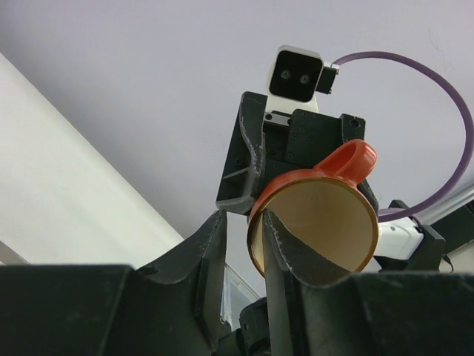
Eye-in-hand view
Q: Left of the end effector or right of it, where's the cup?
A: Right.
